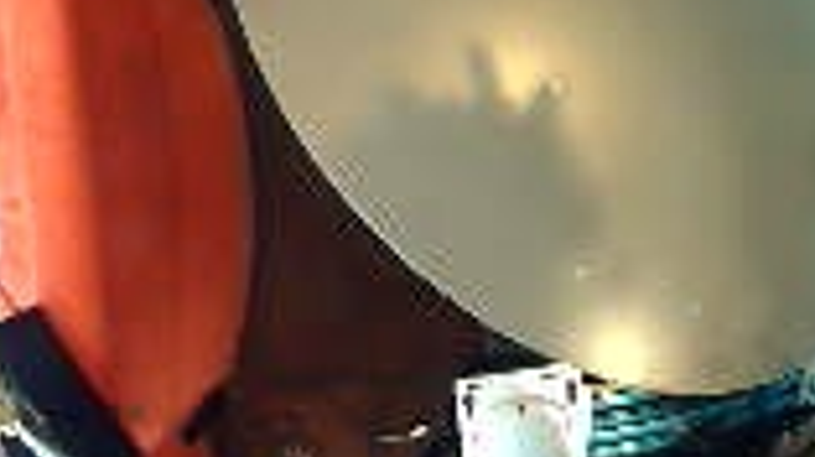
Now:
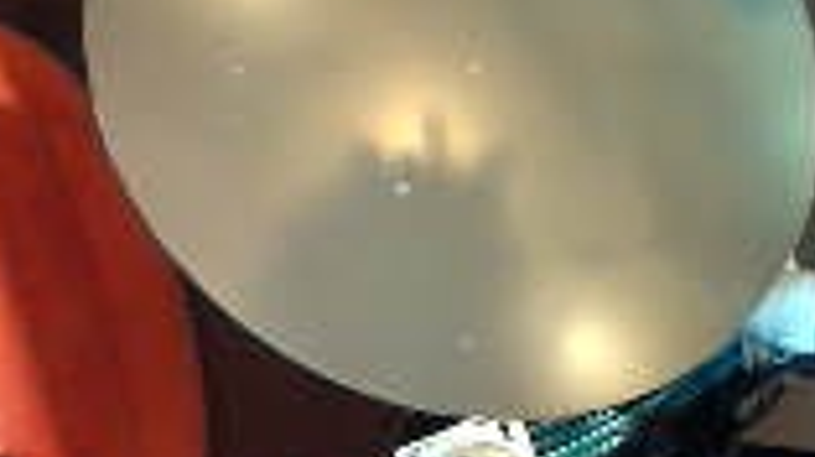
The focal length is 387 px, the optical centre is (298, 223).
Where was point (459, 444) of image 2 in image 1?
[522, 390]
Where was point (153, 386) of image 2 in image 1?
[202, 267]
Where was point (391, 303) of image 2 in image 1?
[511, 212]
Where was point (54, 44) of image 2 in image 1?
out of view
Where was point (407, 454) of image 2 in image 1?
[464, 388]
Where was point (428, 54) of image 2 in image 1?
out of view
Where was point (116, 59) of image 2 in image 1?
out of view
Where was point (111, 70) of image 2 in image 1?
out of view
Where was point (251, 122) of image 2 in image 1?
out of view
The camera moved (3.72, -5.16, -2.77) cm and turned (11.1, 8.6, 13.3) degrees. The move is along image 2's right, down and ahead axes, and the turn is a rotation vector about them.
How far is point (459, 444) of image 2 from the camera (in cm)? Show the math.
Match in image 1: (522, 390)
Lens distortion: too large to triangulate
Depth ≈ 35.2 cm
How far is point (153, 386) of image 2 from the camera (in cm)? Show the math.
Match in image 1: (202, 267)
Lens distortion: too large to triangulate
Depth ≈ 85.2 cm
